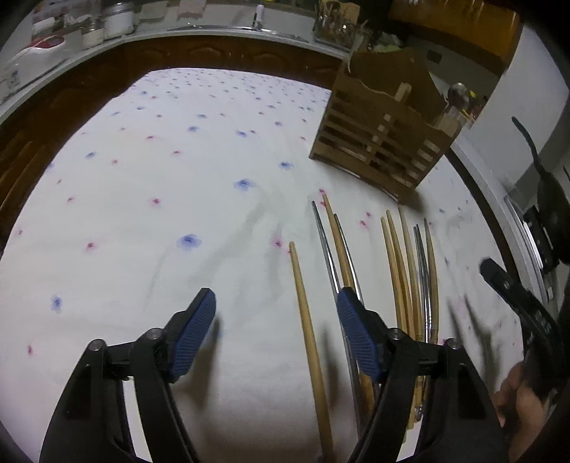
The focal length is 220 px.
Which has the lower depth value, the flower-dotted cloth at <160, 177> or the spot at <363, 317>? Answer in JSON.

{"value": "spot at <363, 317>"}

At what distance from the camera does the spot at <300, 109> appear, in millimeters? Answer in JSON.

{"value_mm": 344}

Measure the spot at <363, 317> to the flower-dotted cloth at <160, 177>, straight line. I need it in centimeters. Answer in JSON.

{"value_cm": 20.7}

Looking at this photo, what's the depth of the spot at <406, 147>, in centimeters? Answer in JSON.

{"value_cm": 20.1}

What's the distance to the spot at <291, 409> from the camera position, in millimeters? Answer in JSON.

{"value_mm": 112}

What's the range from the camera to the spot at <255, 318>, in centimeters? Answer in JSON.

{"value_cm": 14.4}

